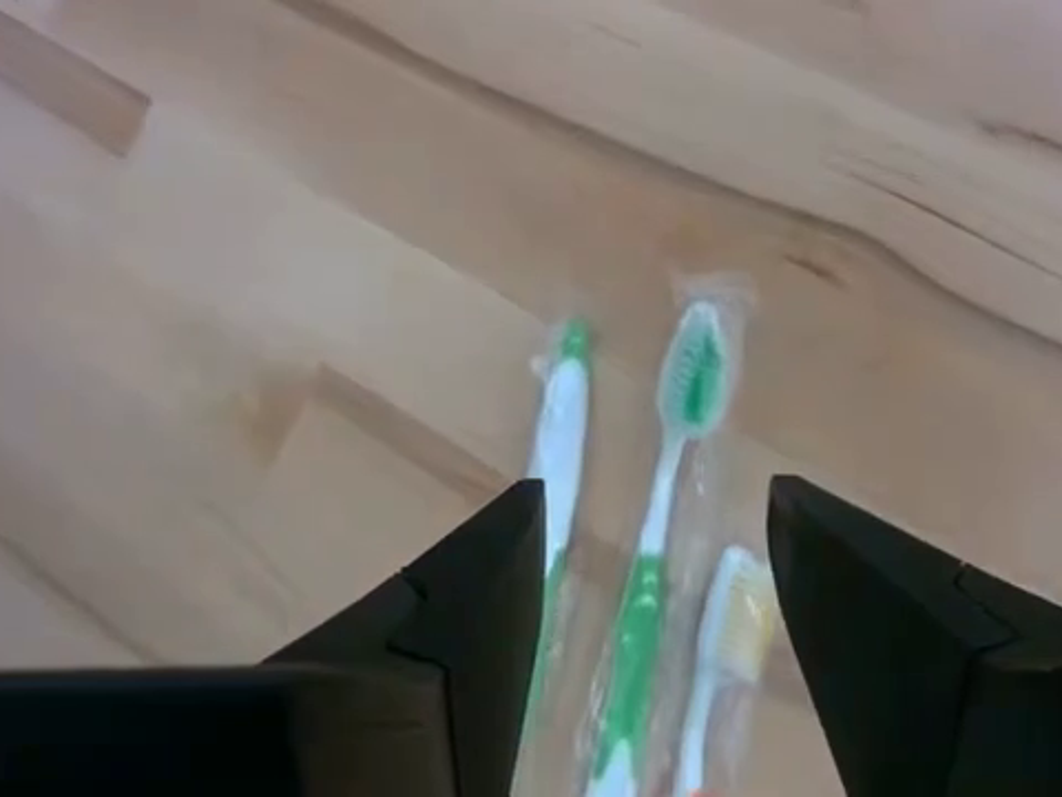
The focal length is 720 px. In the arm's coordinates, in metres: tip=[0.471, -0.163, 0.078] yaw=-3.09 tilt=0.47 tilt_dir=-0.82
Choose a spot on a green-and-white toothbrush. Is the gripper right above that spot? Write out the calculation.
Green-and-white toothbrush: pixel (558, 443)
Going straight down, the gripper lands at: (743, 464)
Gap right in the image ≈ -0.050 m
Gap up in the image ≈ 0.005 m
Image right, in the arm's axes = (cos(yaw), sin(yaw)) = (cos(-3.09), sin(-3.09)) = (-0.999, -0.052)
Image up, in the arm's axes = (-sin(yaw), cos(yaw)) = (0.052, -0.999)
Move = gap right × image right + gap up × image up = -0.050 × (-0.999, -0.052) + 0.005 × (0.052, -0.999) = (0.050, -0.002) m
Goal = tip + move = (0.471, -0.163) + (0.050, -0.002) = (0.521, -0.165) m
Length of the move = √(0.050² + (-0.002)²) = 0.050 m
Lined up (within 0.02 m)? 0.050 ≥ 0.02, so no
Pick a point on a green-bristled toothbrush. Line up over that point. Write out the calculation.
Green-bristled toothbrush: pixel (691, 397)
Going straight down, the gripper lands at: (743, 464)
Gap right in the image ≈ -0.013 m
Gap up in the image ≈ 0.017 m
Image right, in the arm's axes = (cos(yaw), sin(yaw)) = (cos(-3.09), sin(-3.09)) = (-0.999, -0.052)
Image up, in the arm's axes = (-sin(yaw), cos(yaw)) = (0.052, -0.999)
Move = gap right × image right + gap up × image up = -0.013 × (-0.999, -0.052) + 0.017 × (0.052, -0.999) = (0.014, -0.016) m
Goal = tip + move = (0.471, -0.163) + (0.014, -0.016) = (0.485, -0.179) m
Length of the move = √(0.014² + (-0.016)²) = 0.021 m
Lined up to begin with (within 0.02 m)? 0.021 ≥ 0.02, so no
